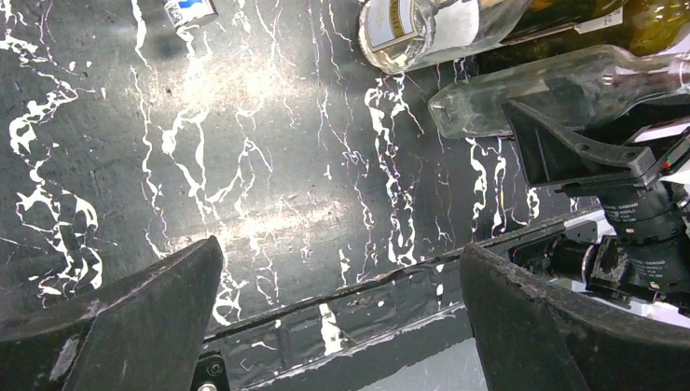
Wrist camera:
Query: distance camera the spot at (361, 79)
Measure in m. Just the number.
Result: 0.443
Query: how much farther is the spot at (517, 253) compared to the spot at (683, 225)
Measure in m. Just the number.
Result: 0.260
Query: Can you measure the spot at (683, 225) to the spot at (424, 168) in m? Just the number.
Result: 0.254
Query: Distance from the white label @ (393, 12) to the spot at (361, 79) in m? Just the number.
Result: 0.088
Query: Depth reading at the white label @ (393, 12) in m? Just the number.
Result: 0.370
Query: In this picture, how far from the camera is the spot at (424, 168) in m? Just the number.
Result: 0.495
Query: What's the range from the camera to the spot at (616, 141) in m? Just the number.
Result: 0.344
